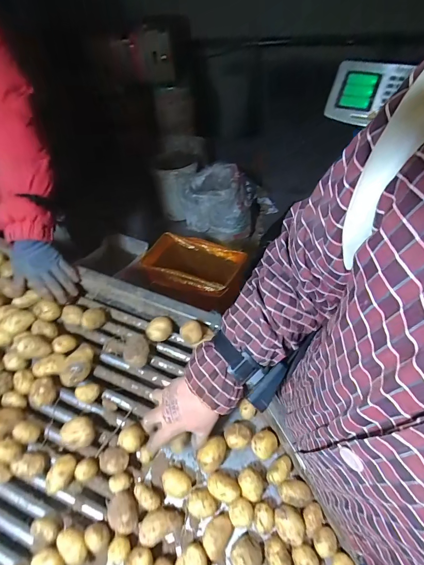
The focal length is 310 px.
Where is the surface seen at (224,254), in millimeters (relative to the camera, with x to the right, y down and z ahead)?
(41, -94, 1052)

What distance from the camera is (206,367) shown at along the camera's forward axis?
415 millimetres

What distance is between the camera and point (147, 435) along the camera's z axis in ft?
1.690

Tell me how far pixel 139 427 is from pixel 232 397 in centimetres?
20.3

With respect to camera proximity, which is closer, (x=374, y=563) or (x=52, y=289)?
(x=374, y=563)

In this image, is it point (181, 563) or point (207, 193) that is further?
point (207, 193)

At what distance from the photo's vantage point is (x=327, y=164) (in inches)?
90.49

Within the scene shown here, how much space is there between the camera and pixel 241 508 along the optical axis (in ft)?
1.451

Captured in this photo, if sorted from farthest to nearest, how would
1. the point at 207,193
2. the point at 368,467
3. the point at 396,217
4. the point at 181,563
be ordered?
1. the point at 207,193
2. the point at 181,563
3. the point at 368,467
4. the point at 396,217

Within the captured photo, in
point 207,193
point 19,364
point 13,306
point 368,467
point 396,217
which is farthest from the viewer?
point 207,193

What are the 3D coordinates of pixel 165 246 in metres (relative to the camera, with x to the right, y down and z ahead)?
(-0.157, -0.122, 1.067)

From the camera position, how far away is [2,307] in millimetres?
633

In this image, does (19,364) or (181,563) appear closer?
(181,563)

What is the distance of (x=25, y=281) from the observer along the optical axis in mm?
650

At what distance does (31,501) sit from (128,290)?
0.373 metres

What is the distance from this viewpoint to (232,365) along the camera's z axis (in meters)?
0.411

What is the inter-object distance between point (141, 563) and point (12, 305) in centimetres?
50.7

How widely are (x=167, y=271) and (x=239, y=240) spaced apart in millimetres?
936

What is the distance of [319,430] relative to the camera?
11.43 inches

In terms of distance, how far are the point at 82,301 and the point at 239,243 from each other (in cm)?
124.3

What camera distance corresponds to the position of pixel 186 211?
1.648m

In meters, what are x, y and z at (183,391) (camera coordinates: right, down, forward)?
(-0.040, 0.156, 0.448)

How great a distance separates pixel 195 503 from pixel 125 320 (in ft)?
1.184
